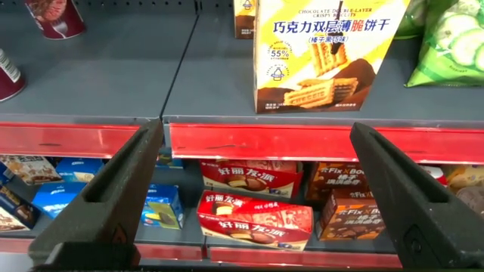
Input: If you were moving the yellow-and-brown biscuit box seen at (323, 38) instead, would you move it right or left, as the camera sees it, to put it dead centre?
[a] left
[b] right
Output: a
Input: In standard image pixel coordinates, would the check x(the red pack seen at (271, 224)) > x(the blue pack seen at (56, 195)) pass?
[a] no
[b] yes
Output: b
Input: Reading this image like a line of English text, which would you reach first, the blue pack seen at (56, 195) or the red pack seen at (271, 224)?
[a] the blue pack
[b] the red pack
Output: a
